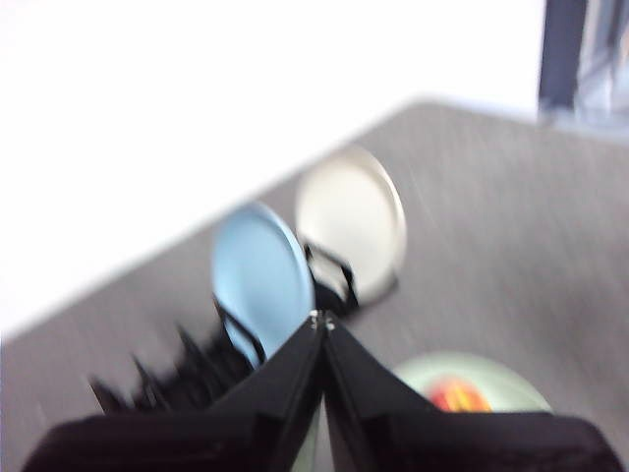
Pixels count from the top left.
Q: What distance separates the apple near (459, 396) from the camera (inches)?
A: 17.3in
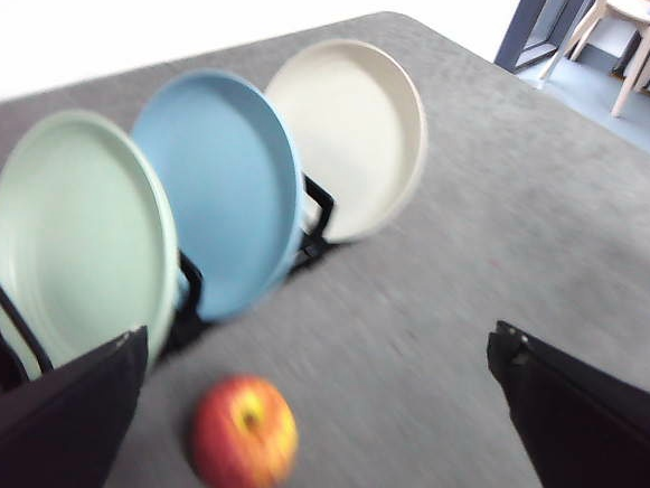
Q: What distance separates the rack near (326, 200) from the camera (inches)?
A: 19.7in
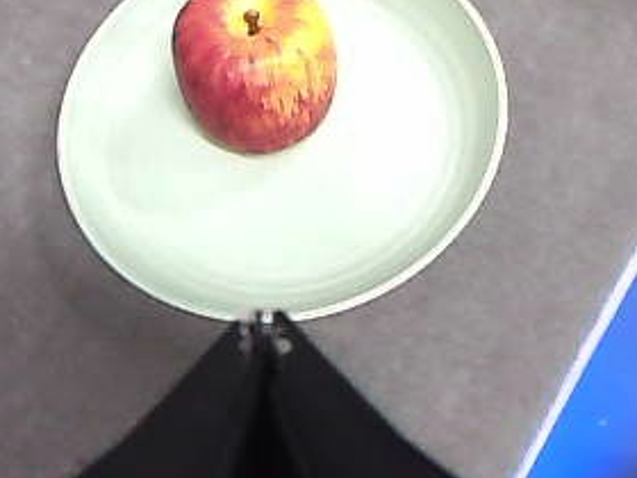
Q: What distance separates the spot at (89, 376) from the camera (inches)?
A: 17.4in
